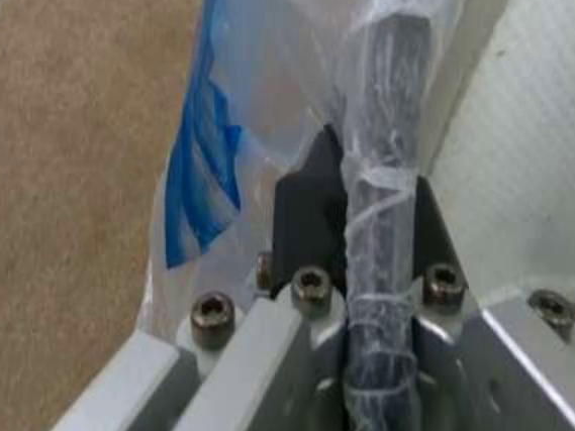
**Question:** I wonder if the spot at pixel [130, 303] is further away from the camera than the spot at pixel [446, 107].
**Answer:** yes

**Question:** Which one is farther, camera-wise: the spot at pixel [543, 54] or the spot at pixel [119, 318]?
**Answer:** the spot at pixel [119, 318]

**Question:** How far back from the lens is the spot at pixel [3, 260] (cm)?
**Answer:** 40.3 cm

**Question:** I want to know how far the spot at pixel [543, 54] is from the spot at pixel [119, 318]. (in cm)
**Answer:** 35.4 cm

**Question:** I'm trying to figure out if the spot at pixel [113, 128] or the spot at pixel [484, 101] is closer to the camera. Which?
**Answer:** the spot at pixel [484, 101]

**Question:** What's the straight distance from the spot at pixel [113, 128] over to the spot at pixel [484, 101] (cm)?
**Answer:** 38.7 cm

